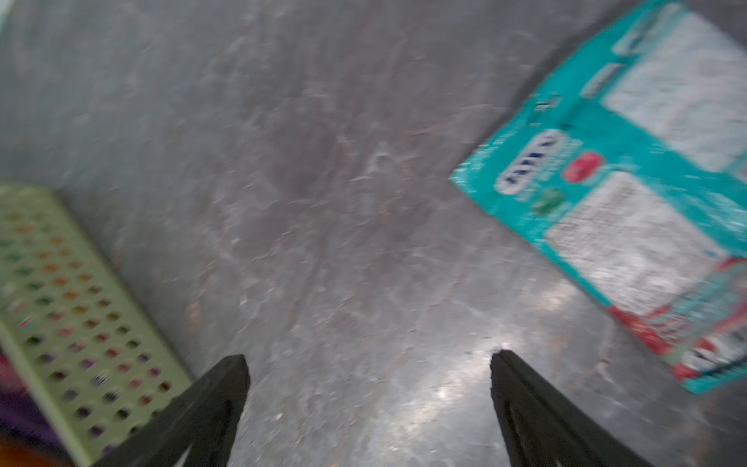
Q: quick check: the teal candy bag near (x=611, y=172) left or right of the tool tip
A: right
Q: Depth reading at the teal candy bag near (x=611, y=172)?
A: 13.7cm
Q: To aim straight at the teal candy bag near (x=611, y=172), how far up or down in the gripper's own frame should the gripper travel?
A: 5.0cm up
